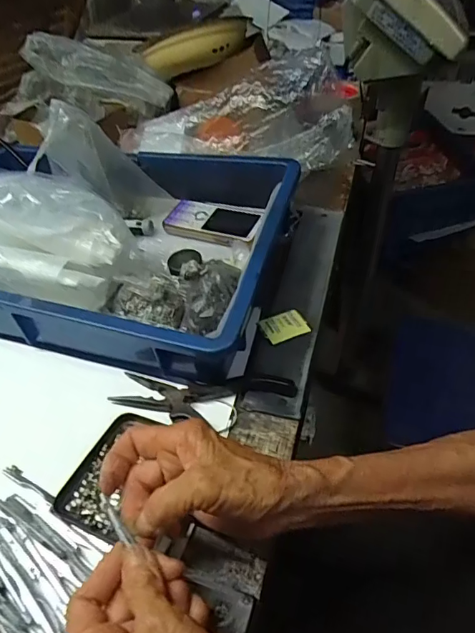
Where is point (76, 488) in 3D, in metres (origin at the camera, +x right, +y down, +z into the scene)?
(-0.124, 0.132, 0.364)

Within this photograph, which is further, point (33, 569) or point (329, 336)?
point (329, 336)

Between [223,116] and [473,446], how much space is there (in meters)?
0.566

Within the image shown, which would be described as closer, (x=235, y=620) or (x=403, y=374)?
(x=235, y=620)

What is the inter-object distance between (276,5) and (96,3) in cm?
69.5

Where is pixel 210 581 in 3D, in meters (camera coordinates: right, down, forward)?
(-0.017, 0.172, 0.308)

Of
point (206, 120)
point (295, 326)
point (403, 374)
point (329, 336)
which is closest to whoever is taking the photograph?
point (295, 326)

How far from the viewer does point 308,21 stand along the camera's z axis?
4.762 feet

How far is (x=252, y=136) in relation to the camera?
67.3 centimetres

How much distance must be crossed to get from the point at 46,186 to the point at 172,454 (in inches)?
12.28

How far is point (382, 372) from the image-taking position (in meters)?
1.244

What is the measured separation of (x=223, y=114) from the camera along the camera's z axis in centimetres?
69.4

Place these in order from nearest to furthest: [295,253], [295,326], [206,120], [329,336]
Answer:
[295,326] < [295,253] < [206,120] < [329,336]

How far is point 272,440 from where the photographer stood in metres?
0.394

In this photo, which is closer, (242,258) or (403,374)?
(242,258)

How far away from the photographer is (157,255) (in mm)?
563

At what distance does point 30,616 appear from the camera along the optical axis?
29.9 cm

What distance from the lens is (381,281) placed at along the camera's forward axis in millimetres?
1368

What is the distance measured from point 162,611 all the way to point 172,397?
0.660ft

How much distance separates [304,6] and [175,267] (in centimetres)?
133.1

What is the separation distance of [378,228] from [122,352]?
0.930m

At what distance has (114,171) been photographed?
594 mm

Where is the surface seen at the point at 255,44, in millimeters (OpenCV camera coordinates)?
(32, -499, 869)
